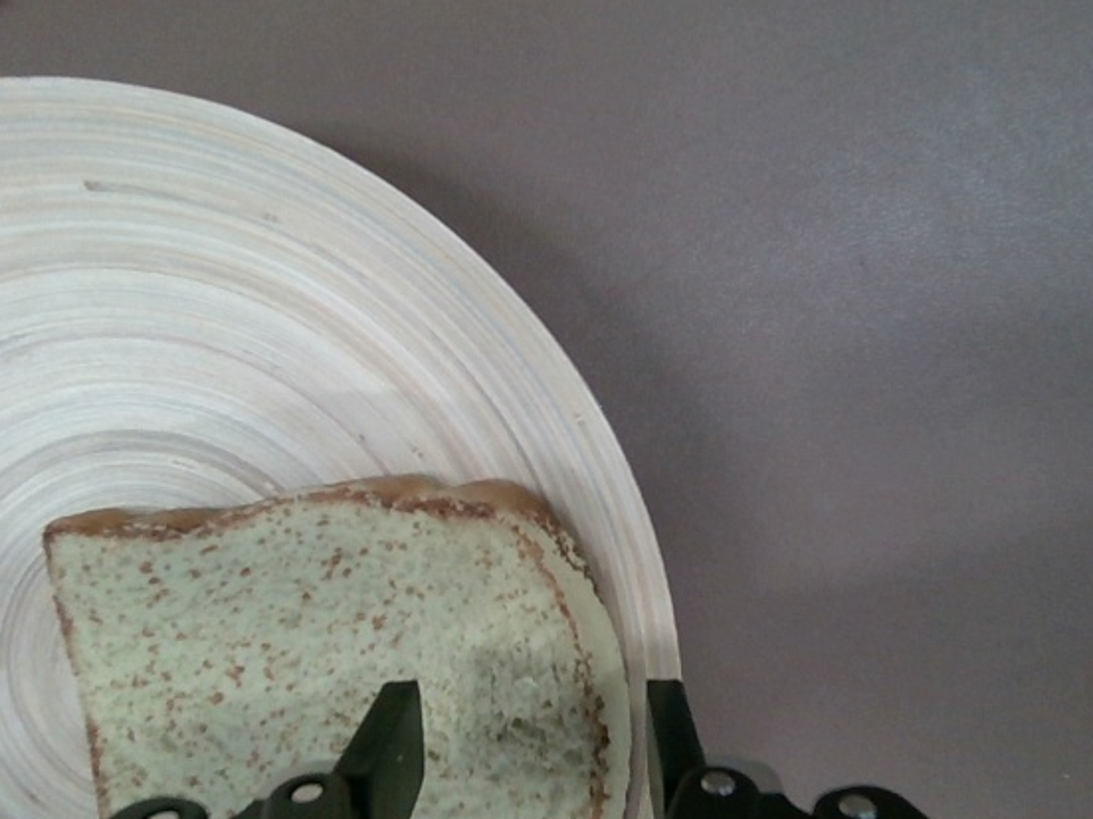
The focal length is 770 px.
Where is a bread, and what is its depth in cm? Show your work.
Pixel: (232, 636)
Edge pixels: (89, 737), (624, 675)
Span in the image = √((624 − 89)² + (737 − 675)²) = 539 px
Actual span ≈ 12.2 cm
Depth = focal length × actual span / span in the image = 770 × 12.2 / 539 = 17.4 cm
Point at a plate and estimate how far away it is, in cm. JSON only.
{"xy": [202, 313], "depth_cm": 19.0}
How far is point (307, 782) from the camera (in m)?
0.116
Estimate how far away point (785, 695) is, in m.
0.219
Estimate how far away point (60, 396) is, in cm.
19.9
